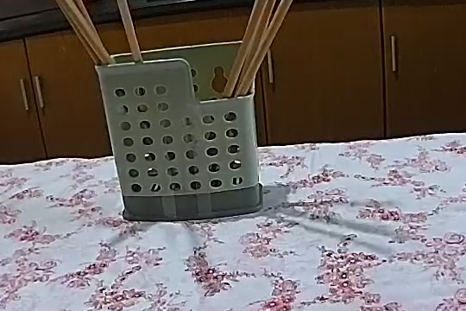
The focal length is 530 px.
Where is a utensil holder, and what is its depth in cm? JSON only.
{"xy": [184, 153], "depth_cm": 45.8}
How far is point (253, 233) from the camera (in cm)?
44.3
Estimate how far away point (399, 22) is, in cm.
155.1
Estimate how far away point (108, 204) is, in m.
0.527
